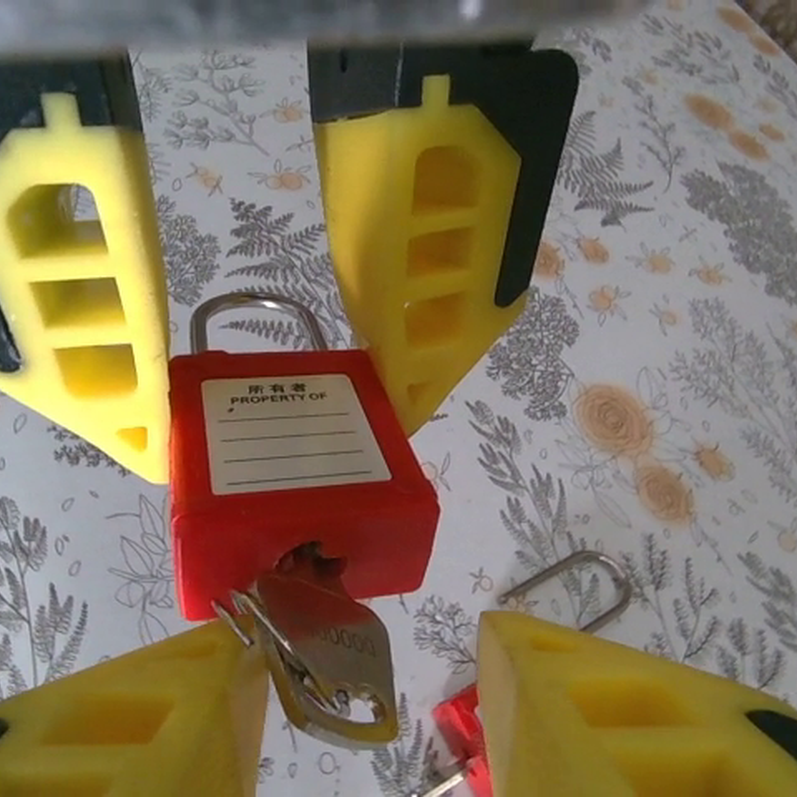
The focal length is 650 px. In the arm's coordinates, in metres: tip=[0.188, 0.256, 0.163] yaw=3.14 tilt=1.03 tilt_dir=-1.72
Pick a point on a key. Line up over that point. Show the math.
Key: at (326, 656)
Where the gripper would land: (373, 645)
Error right in the image ≈ -0.009 m
Error up in the image ≈ -0.004 m
Image right, in the arm's axes = (cos(yaw), sin(yaw)) = (cos(3.14), sin(3.14)) = (-1.000, 0.002)
Image up, in the arm's axes = (-sin(yaw), cos(yaw)) = (-0.002, -1.000)
Move = error right × image right + error up × image up = -0.009 × (-1.000, 0.002) + (-0.004) × (-0.002, -1.000) = (0.009, 0.004) m
Goal = tip + move = (0.188, 0.256) + (0.009, 0.004) = (0.197, 0.260) m
Length of the move = √(0.009² + 0.004²) = 0.010 m
Lined up before moving (within 0.02 m)? 0.010 < 0.02, so yes
